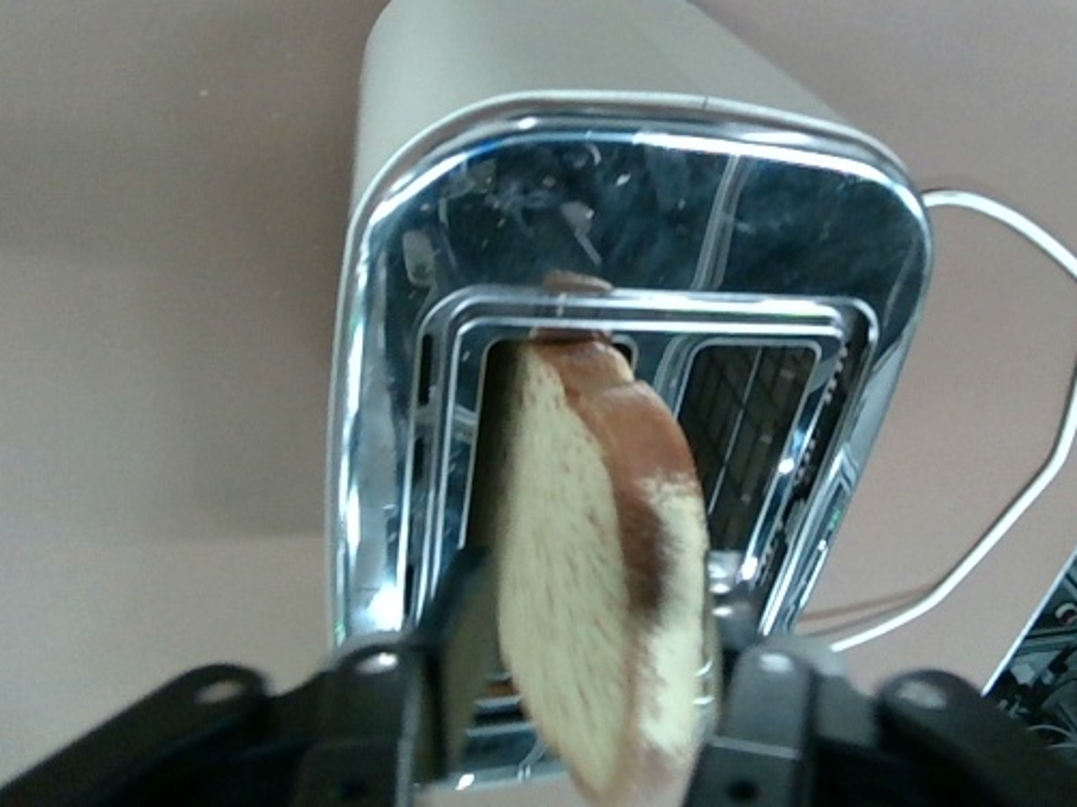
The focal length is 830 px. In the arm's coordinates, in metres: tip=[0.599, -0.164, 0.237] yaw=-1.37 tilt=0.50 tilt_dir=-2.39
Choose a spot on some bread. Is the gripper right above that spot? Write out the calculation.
Bread: at (599, 539)
Spot straight below the gripper: (606, 597)
Gap right in the picture ~ -0.001 m
Gap up in the picture ~ 0.017 m
Picture right, in the arm's axes = (cos(yaw), sin(yaw)) = (cos(-1.37), sin(-1.37)) = (0.199, -0.980)
Picture up, in the arm's axes = (-sin(yaw), cos(yaw)) = (0.980, 0.199)
Move = gap right * picture right + gap up * picture up = -0.001 * (0.199, -0.980) + 0.017 * (0.980, 0.199) = (0.016, 0.004) m
Goal = tip + move = (0.599, -0.164) + (0.016, 0.004) = (0.615, -0.160) m
Distance to move = sqrt(0.016**2 + 0.004**2) = 0.016 m
Lined up (within 0.02 m)? 0.016 < 0.02, so yes
